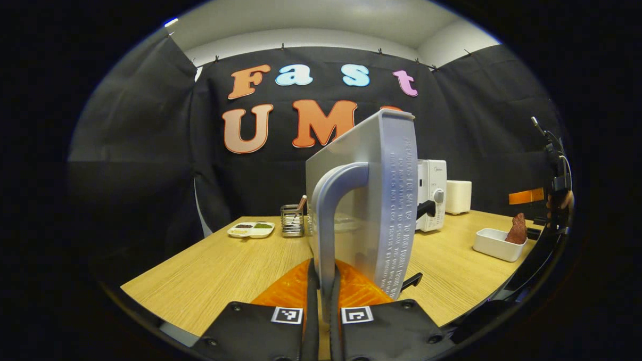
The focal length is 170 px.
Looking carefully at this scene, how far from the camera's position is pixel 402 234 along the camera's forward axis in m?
0.102

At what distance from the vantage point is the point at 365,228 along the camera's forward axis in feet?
0.382

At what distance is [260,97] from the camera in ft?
2.819

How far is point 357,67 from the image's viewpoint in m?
0.923

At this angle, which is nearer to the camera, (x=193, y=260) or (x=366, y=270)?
(x=366, y=270)

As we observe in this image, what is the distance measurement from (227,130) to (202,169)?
309mm

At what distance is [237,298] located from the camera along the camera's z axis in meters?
0.183

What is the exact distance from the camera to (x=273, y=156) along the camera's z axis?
34.99 inches

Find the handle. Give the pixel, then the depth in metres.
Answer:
(328,226), 0.101 metres

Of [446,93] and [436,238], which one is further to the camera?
[446,93]

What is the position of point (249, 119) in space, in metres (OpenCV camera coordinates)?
(-0.403, -0.402, 0.854)

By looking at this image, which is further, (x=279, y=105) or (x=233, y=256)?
(x=279, y=105)

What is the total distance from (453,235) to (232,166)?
3.548 ft

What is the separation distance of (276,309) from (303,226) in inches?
20.65

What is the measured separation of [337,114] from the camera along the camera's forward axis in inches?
35.53

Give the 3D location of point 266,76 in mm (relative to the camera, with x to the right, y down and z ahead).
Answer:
(-352, -781, 880)

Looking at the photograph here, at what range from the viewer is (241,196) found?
90.7 centimetres

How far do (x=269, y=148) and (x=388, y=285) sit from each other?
2.943ft
